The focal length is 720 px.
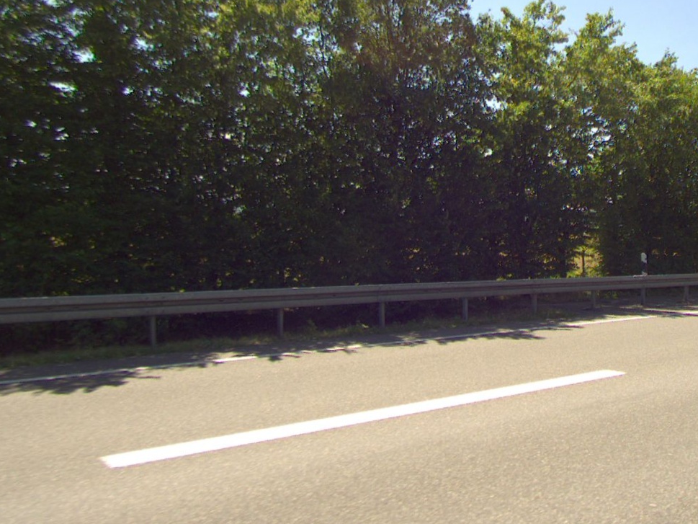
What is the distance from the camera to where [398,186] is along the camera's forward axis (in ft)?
48.2

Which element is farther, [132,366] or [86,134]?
[86,134]

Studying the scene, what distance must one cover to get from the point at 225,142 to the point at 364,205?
10.2 ft

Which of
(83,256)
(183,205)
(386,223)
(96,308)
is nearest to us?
(96,308)

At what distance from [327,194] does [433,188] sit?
3.27m

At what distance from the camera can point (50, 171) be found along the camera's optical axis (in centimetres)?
1178

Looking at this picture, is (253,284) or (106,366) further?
(253,284)

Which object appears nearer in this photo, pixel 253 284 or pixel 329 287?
pixel 329 287

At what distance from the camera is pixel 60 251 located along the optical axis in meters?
11.8

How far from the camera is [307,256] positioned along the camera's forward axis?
1447 cm

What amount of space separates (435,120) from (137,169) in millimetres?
5861

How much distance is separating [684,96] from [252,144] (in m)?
14.0

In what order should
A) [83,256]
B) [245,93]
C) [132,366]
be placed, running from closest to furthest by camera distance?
[132,366] → [83,256] → [245,93]

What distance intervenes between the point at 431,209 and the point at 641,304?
5.69 metres

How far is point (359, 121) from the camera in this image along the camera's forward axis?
681 inches

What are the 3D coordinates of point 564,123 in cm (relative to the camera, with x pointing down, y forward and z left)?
(-346, 1790, -558)

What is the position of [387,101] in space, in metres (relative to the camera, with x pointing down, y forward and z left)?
(-3.59, 16.64, -0.93)

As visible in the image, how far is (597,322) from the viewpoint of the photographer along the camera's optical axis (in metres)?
12.9

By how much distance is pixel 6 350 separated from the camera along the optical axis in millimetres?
11800

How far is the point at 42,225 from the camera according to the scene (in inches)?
467

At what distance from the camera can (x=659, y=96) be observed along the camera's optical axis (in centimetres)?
1962

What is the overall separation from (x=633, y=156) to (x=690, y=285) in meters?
5.40

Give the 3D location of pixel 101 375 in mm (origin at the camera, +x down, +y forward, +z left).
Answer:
(1200, 8410, 2690)
